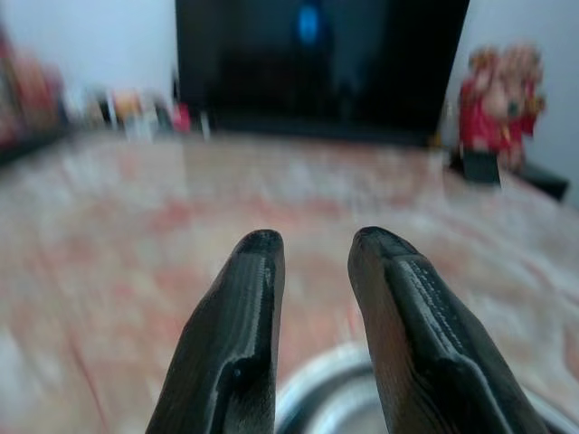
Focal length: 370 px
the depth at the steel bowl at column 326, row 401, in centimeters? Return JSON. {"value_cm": 18.0}
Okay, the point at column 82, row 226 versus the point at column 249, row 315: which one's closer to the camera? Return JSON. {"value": "point at column 249, row 315"}
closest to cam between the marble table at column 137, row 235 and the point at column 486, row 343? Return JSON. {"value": "point at column 486, row 343"}
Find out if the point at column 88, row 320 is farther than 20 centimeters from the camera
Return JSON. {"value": true}
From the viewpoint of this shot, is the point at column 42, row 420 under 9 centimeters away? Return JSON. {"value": false}
